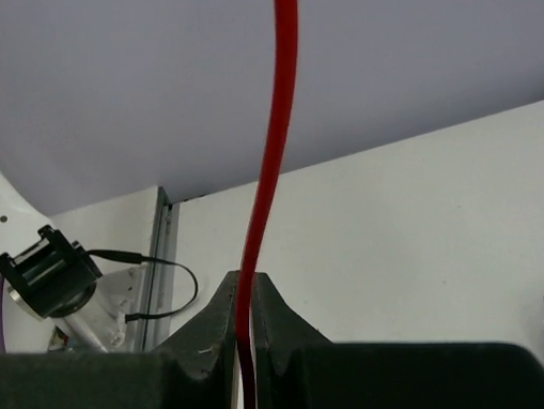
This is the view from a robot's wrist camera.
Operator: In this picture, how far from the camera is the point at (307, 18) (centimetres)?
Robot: 59.5 cm from the camera.
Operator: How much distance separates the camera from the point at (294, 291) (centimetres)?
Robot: Its depth is about 50.3 cm.
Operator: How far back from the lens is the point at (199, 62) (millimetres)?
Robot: That's 615 mm.
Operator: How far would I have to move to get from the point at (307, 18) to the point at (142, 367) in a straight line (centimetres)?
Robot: The distance is about 62.3 cm.
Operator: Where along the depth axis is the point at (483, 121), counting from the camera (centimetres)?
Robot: The depth is 66.3 cm.
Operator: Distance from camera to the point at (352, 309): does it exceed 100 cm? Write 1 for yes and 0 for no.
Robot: 0
